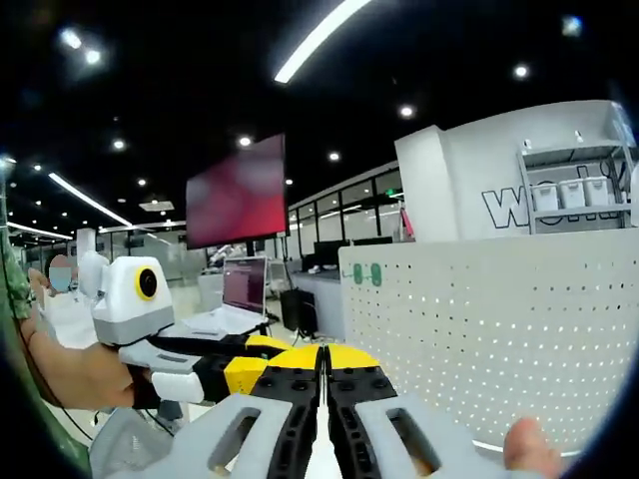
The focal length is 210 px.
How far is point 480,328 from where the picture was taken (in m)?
0.217

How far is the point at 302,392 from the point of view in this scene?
0.060m

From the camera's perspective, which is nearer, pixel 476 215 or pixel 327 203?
pixel 476 215

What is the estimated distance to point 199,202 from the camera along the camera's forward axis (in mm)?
823

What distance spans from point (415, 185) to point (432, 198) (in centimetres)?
31.0

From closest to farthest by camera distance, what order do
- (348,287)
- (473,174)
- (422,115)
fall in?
1. (348,287)
2. (473,174)
3. (422,115)

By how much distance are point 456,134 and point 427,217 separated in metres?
1.274

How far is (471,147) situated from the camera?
198.3cm

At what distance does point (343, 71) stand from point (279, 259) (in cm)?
458.3

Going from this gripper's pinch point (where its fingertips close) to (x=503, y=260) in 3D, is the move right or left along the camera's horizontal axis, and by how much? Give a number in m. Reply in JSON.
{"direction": "right", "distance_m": 0.215}

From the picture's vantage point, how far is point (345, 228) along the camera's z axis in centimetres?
488.7

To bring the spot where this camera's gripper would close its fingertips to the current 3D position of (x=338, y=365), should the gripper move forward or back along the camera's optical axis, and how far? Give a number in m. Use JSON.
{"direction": "back", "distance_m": 0.048}

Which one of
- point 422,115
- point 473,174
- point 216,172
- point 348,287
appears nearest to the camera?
point 348,287

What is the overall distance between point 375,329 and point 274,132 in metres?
3.359

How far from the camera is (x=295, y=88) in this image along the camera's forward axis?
2054 mm

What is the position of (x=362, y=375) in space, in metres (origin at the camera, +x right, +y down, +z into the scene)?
(0.016, 0.050, 0.071)

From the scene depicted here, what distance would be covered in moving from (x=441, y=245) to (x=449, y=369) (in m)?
0.203

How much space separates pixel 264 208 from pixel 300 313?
2.137m

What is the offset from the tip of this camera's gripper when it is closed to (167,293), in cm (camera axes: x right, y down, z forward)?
(-14.9, -1.4, 1.8)

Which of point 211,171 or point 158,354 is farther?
point 211,171

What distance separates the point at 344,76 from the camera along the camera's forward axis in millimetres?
1934

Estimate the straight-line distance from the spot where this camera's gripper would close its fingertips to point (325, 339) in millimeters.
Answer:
2509

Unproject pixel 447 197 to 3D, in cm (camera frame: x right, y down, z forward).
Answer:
(148.2, -59.5, 214.5)

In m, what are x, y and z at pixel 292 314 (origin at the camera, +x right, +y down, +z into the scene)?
(-0.399, 0.875, 2.613)

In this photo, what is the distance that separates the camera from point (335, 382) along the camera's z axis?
6.6 centimetres

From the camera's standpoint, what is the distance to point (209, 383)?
90mm

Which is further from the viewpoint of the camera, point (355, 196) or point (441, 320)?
point (355, 196)
